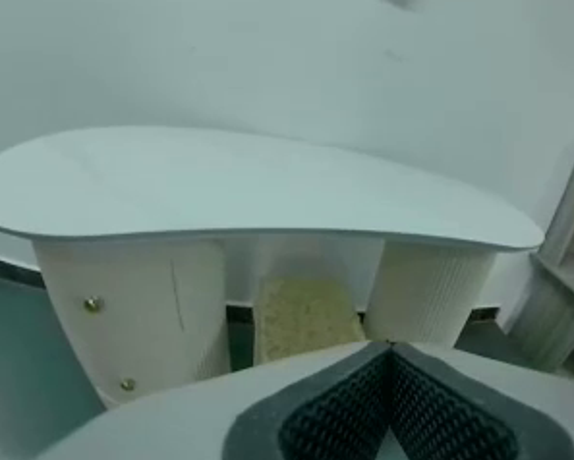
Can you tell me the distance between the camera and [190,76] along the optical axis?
0.792 meters

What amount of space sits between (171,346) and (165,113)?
63.3 centimetres

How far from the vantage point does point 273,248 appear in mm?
1053

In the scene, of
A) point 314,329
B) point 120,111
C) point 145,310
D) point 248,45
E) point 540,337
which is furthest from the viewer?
point 540,337

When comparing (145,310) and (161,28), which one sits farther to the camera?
(161,28)

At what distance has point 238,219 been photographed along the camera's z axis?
0.406m

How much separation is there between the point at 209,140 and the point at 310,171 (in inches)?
11.41

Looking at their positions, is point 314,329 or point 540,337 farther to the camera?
point 540,337

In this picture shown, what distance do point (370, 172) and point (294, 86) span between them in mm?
350

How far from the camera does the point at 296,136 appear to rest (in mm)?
857

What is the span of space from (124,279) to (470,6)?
43.43 inches

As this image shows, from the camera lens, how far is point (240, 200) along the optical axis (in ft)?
1.504

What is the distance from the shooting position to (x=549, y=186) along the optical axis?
870 mm

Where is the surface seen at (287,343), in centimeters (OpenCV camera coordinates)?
(-0.7, 24.1, 62.3)

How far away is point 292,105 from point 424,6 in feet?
1.628

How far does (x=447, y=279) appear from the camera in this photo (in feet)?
1.845

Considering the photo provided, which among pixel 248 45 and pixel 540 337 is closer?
pixel 248 45

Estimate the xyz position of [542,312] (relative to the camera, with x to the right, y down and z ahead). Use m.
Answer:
(1.150, 0.434, 0.996)

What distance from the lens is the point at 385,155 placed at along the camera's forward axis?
2.845 feet

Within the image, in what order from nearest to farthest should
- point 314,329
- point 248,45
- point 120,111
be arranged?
point 314,329 → point 248,45 → point 120,111

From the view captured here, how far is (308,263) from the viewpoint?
108.1 cm

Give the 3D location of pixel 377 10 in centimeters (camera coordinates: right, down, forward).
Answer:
(21.8, -62.4, 66.0)

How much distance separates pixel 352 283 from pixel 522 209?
787 millimetres
